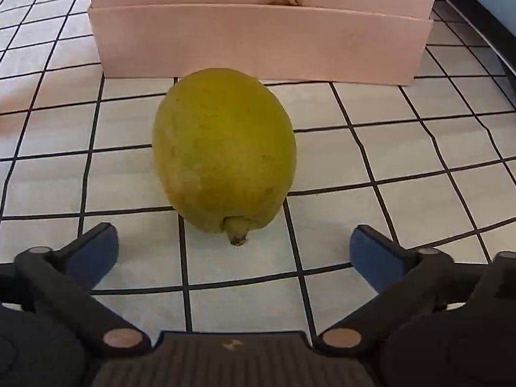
Side to side, the width of the yellow-green fruit at x=221, y=135 is about 0.055 m.
The pink box at x=362, y=29 and the yellow-green fruit at x=221, y=135 sit about 0.122 m from each other.
